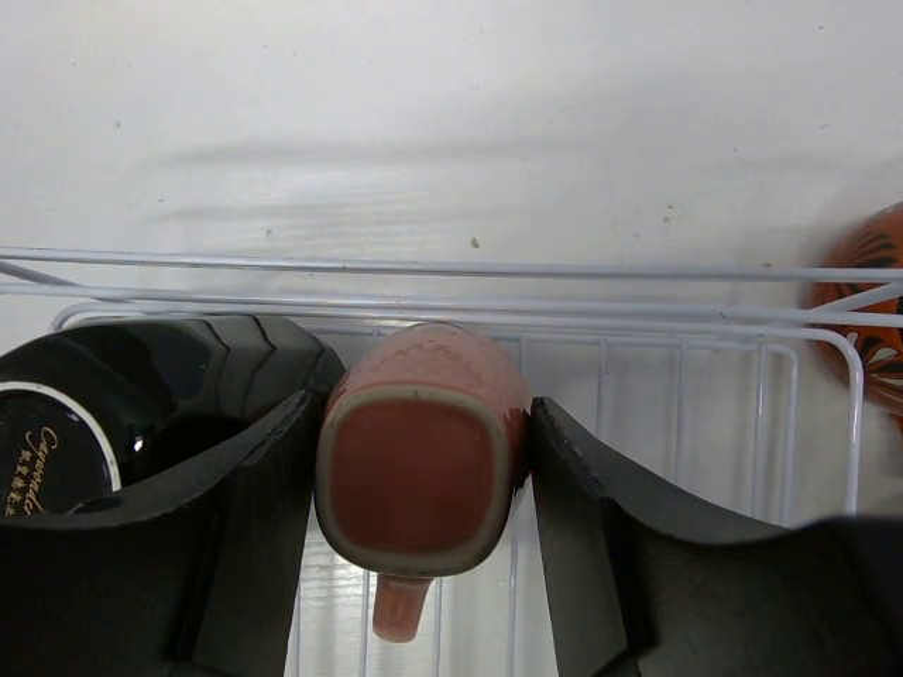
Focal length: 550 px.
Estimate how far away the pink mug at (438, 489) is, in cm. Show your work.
Actual size: about 4.7 cm
Endpoints: (320, 440), (507, 518)
Size in the image = sqrt((507 - 320)^2 + (518 - 440)^2) = 203 px
Depth = focal length * actual size / size in the image = 550 * 4.7 / 203 = 12.7 cm
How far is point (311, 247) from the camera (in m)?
0.246
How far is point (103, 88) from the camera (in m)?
0.252
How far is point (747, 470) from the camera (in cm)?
23.0
